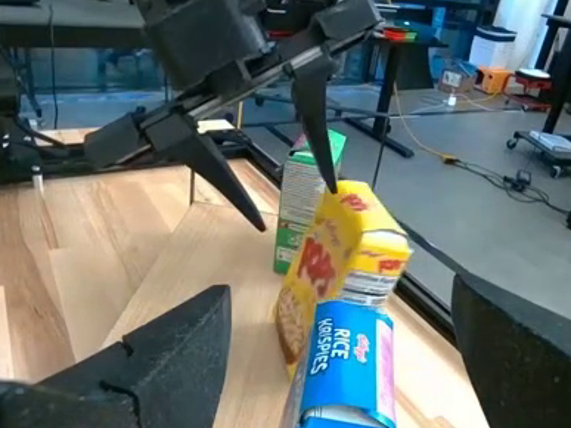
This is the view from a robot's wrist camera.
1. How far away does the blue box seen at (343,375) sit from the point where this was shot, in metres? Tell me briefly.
The blue box seen at (343,375) sits about 0.18m away.
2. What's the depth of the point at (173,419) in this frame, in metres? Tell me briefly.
0.07m.
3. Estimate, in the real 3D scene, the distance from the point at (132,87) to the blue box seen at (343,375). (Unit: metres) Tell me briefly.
Looks like 3.89m.
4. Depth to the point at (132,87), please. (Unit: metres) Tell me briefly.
Depth: 3.73m.
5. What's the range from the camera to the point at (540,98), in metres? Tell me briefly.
Estimated at 5.12m.
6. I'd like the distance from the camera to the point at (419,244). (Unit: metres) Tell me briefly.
It's 2.36m away.
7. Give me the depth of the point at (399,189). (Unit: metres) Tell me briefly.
About 2.92m.
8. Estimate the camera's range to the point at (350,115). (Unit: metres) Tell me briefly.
3.87m.
